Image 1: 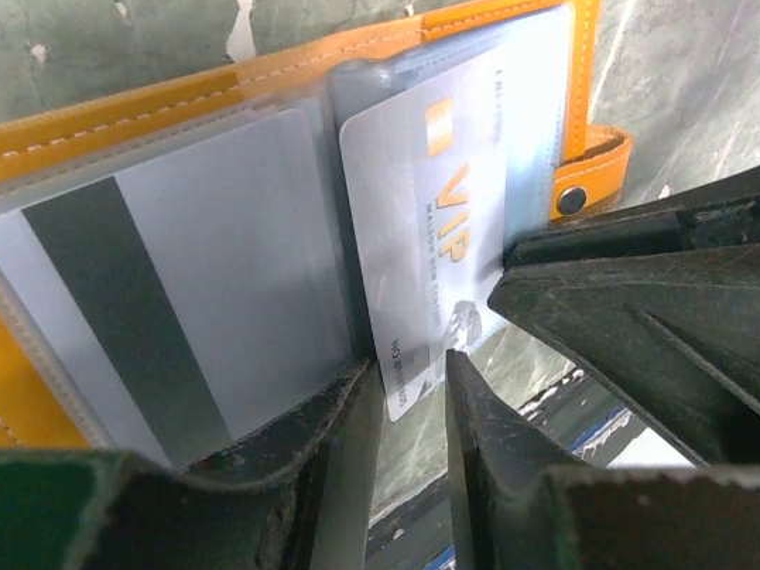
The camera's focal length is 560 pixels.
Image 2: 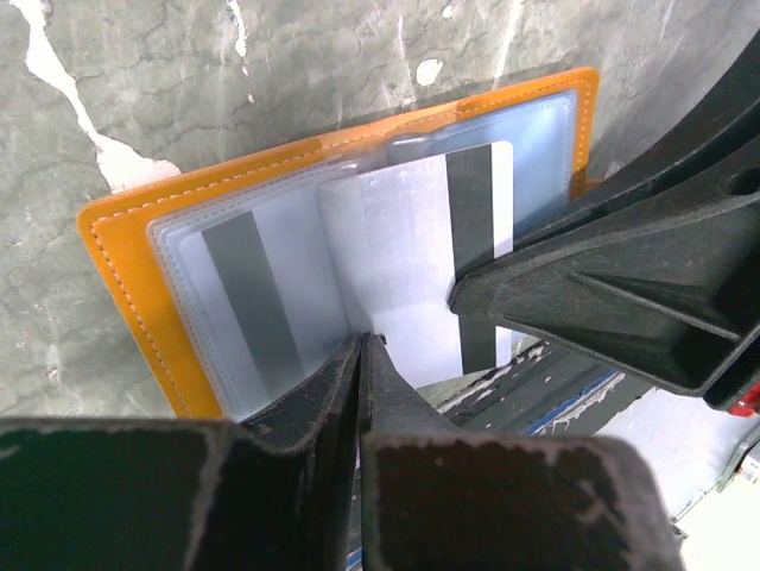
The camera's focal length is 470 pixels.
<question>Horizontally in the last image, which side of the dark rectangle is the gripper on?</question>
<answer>right</answer>
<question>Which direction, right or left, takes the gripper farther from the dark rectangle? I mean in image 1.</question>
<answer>right</answer>
